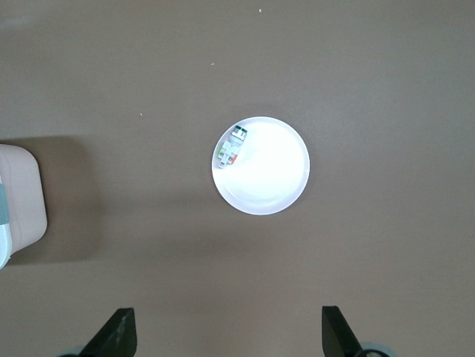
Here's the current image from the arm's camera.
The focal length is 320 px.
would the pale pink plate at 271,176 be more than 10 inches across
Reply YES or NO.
NO.
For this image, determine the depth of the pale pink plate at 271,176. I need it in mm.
Roughly 614 millimeters.
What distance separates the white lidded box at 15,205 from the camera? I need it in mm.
Roughly 538 millimeters.
